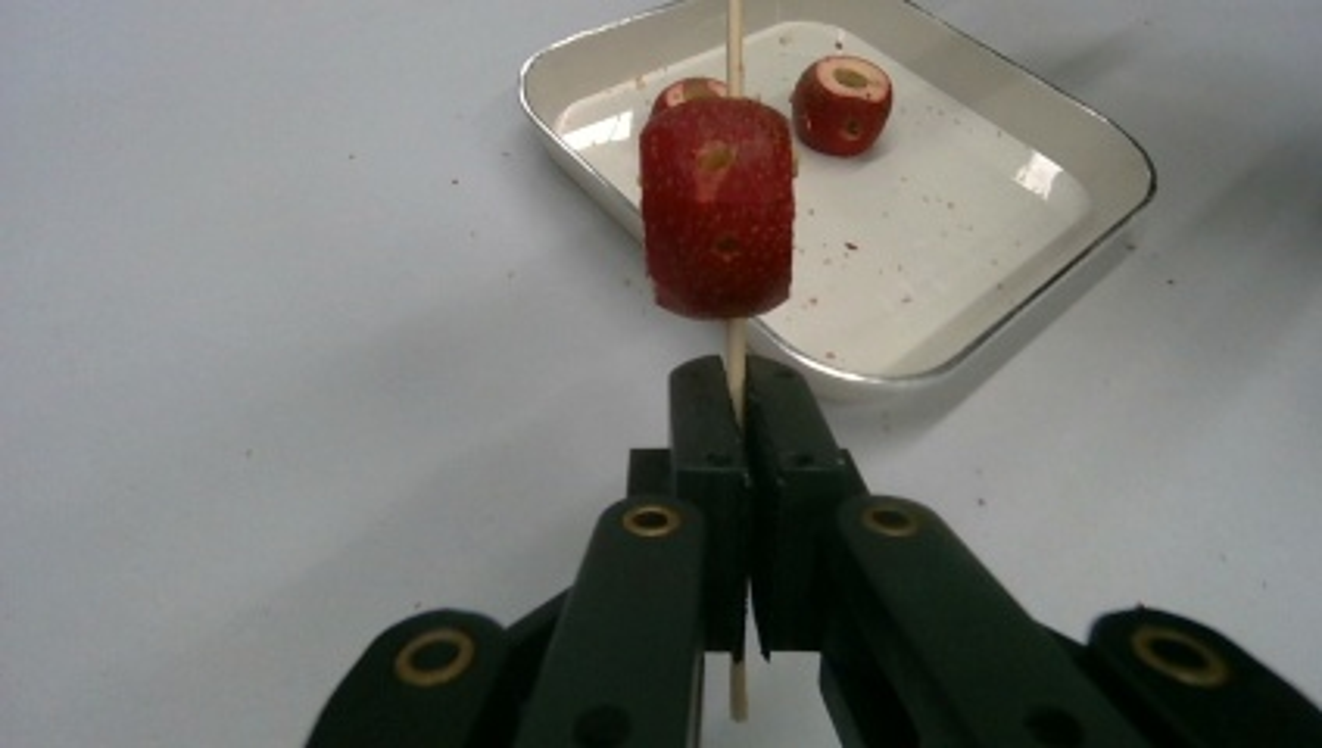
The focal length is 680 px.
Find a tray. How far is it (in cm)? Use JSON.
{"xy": [955, 225], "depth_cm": 19.9}
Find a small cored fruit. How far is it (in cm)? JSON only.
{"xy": [843, 98], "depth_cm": 19.6}
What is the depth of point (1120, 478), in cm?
15.8
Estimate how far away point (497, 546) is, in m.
0.136
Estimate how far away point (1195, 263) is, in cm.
20.4
